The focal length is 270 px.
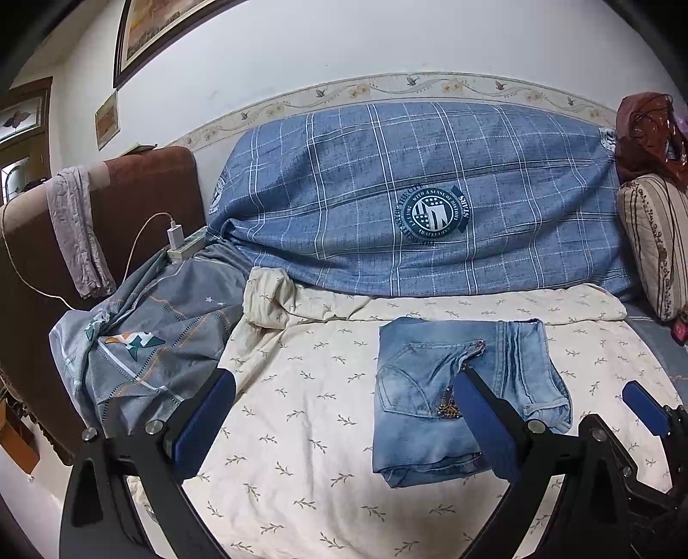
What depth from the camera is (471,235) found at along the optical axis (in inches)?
19.16

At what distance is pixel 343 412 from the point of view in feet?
1.016

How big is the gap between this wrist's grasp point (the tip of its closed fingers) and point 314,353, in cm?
30.2

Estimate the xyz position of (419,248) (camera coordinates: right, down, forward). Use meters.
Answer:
(0.155, -0.096, 0.514)

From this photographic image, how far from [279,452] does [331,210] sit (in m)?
0.487

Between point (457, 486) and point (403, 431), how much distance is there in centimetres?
9.2

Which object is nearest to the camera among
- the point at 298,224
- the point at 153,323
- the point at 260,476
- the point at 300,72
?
the point at 260,476

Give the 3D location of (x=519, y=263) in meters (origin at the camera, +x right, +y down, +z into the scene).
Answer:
(0.366, -0.067, 0.457)

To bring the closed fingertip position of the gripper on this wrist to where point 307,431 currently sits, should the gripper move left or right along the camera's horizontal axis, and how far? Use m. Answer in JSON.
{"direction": "left", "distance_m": 0.043}

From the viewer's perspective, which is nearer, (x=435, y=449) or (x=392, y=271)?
(x=435, y=449)

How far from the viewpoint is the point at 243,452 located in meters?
0.271

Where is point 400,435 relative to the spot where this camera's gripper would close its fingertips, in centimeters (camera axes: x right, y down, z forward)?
(5.5, 9.7, 8.9)

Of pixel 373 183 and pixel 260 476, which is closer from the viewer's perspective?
pixel 260 476

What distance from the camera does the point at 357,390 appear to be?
1.111ft

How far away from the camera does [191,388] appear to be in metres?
0.338

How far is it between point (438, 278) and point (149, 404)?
1.790 feet

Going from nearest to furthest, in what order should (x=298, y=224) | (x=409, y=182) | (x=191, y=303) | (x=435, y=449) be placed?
(x=435, y=449) < (x=191, y=303) < (x=409, y=182) < (x=298, y=224)

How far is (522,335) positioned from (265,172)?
603mm

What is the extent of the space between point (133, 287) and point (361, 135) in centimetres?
59.3

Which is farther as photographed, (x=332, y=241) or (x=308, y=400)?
(x=332, y=241)

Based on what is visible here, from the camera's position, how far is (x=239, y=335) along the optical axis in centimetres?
43.4

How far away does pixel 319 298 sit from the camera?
0.539 m

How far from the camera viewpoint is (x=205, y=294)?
0.493m

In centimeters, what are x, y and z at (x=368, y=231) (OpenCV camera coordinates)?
(5.1, -12.9, 51.7)

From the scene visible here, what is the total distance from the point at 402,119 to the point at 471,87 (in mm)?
383

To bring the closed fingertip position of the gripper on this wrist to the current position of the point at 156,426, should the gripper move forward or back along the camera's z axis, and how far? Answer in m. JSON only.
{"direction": "back", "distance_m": 0.068}

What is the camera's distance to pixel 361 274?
0.549 metres
